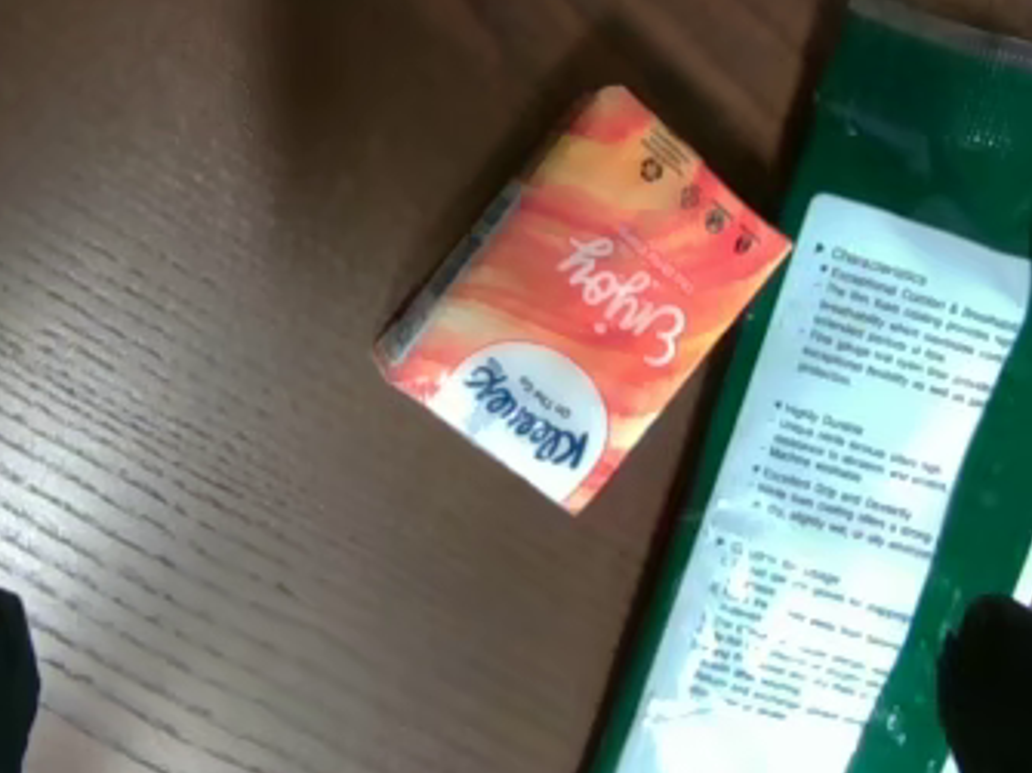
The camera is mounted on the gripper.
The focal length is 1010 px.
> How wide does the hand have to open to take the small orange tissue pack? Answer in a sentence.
Side to side, the width of the small orange tissue pack is about 2.9 inches.
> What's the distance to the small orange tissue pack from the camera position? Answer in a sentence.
The small orange tissue pack has a depth from the camera of 7.9 inches.
